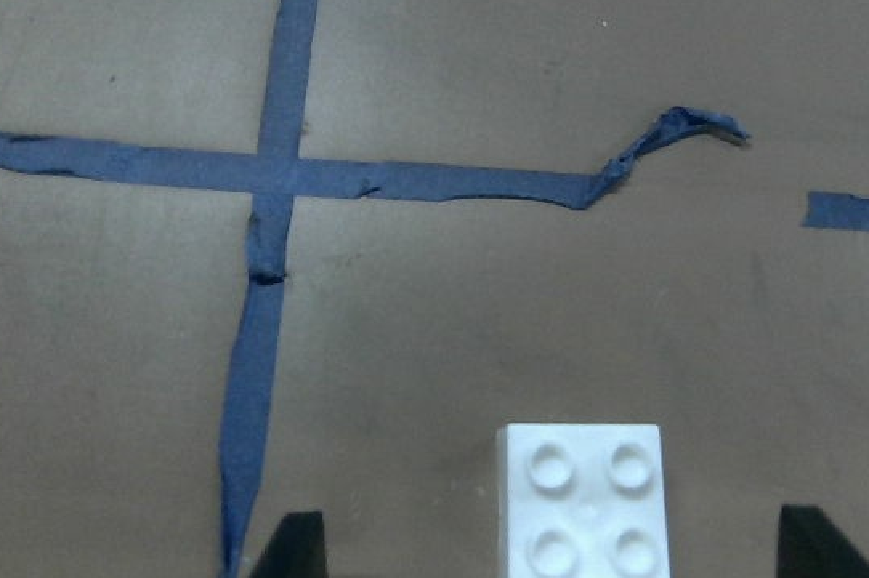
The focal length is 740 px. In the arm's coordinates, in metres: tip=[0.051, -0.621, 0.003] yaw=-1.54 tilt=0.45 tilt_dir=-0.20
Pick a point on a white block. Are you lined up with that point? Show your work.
White block: at (582, 522)
Going straight down, the gripper lands at: (548, 532)
Offset right in the image ~ 0.005 m
Offset up in the image ~ 0.002 m
Image right, in the arm's axes = (cos(yaw), sin(yaw)) = (cos(-1.54), sin(-1.54)) = (0.031, -1.000)
Image up, in the arm's axes = (-sin(yaw), cos(yaw)) = (1.000, 0.031)
Move = offset right * image right + offset up * image up = 0.005 * (0.031, -1.000) + 0.002 * (1.000, 0.031) = (0.002, -0.005) m
New position = tip + move = (0.051, -0.621) + (0.002, -0.005) = (0.053, -0.626) m
Length of the move = sqrt(0.002**2 + (-0.005)**2) = 0.005 m
Lined up (within 0.02 m)? 0.005 < 0.02, so yes
